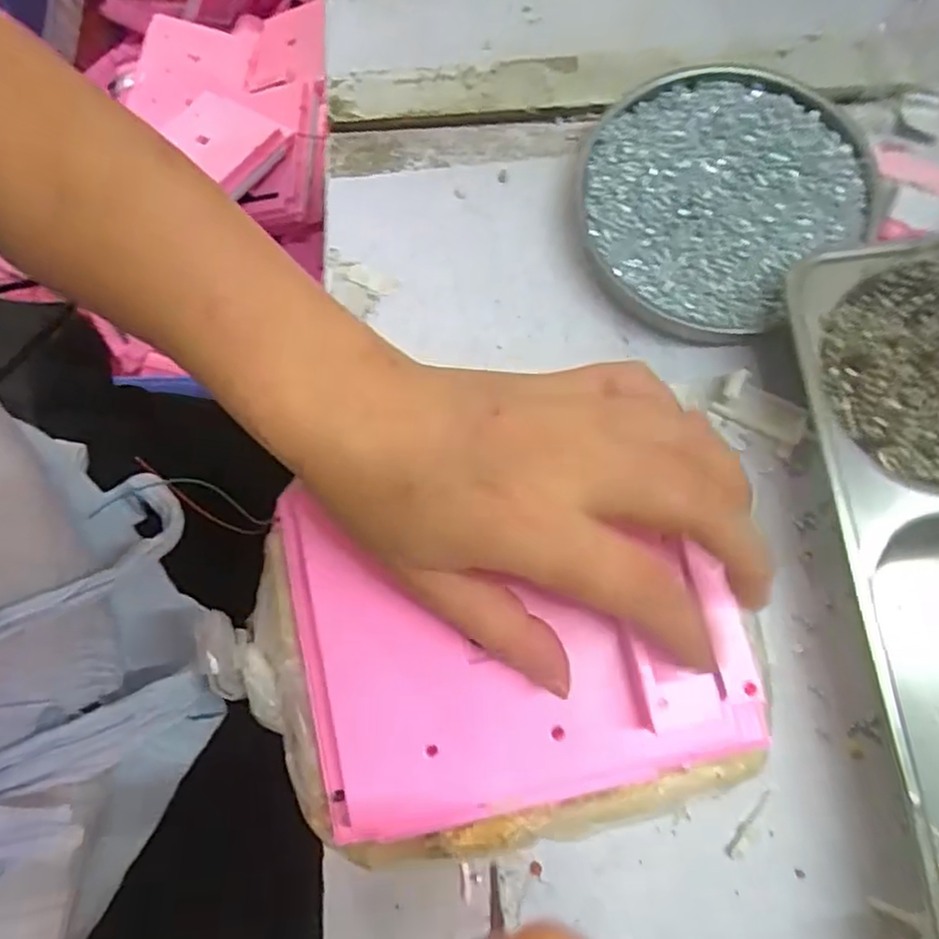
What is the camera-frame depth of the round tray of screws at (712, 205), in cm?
32.4
